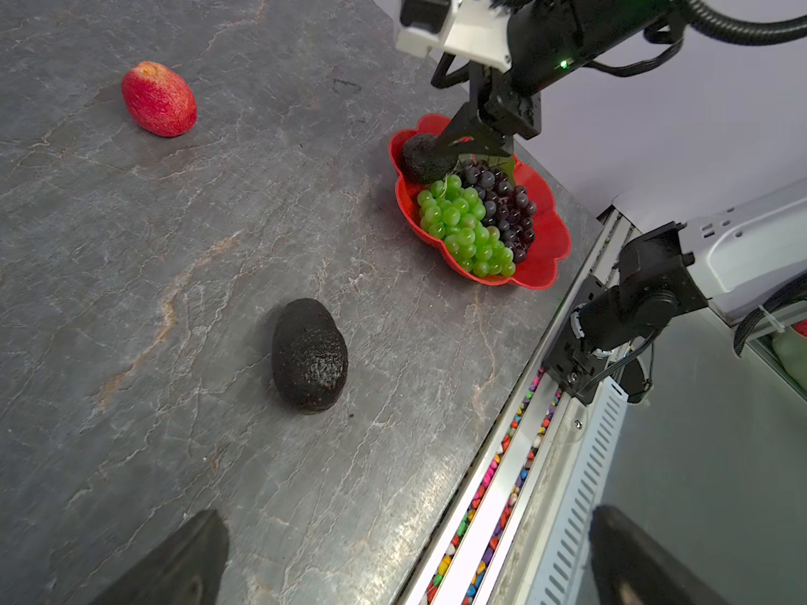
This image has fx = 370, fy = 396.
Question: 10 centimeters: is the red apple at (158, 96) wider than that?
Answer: No

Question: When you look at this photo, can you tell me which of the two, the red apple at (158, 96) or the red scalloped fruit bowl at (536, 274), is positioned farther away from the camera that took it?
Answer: The red scalloped fruit bowl

